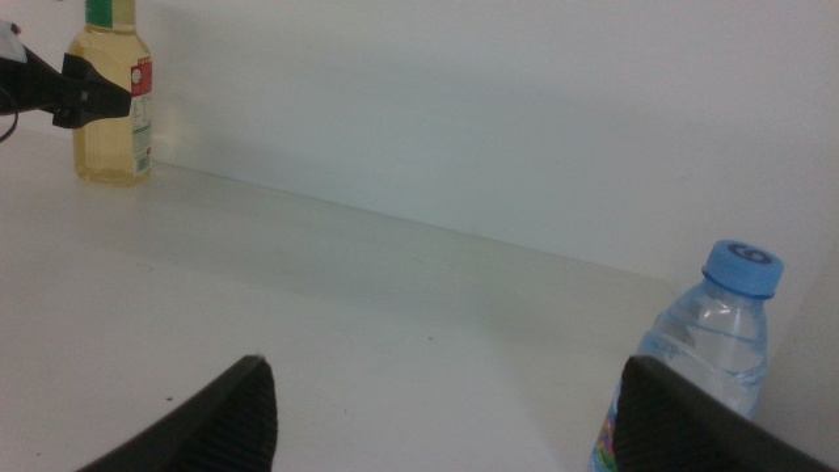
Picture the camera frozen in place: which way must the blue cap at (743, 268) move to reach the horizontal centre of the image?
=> Left
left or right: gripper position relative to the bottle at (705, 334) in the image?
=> Left
